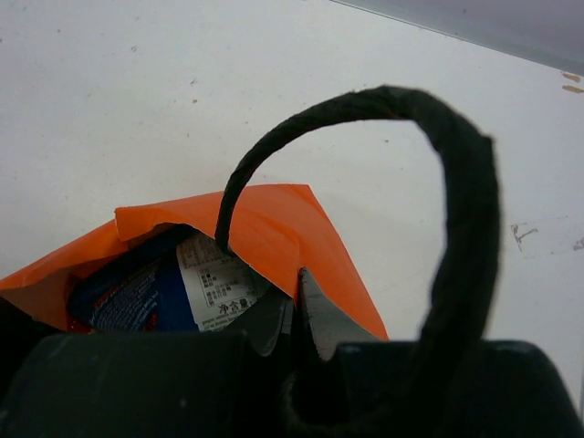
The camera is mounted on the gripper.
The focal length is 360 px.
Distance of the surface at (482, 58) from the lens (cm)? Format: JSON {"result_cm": 49.6}
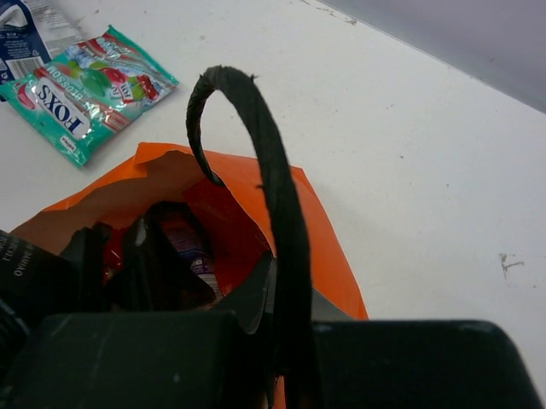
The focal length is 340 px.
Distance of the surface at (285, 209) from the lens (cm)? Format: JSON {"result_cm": 5.7}
